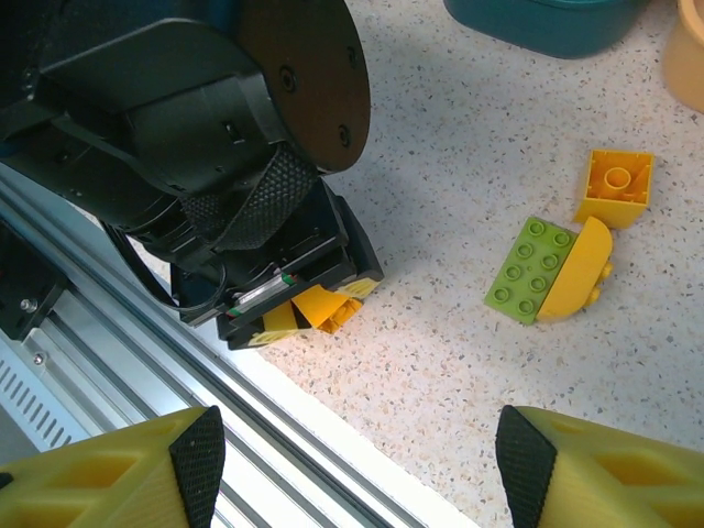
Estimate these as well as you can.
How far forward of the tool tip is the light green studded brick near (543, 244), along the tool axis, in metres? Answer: Approx. 0.181 m.
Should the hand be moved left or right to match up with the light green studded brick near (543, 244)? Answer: Right.
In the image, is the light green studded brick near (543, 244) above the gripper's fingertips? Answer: Yes.
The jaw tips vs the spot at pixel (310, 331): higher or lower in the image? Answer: Lower.
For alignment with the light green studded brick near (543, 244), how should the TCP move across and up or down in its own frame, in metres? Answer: Right 0.117 m and down 0.034 m.
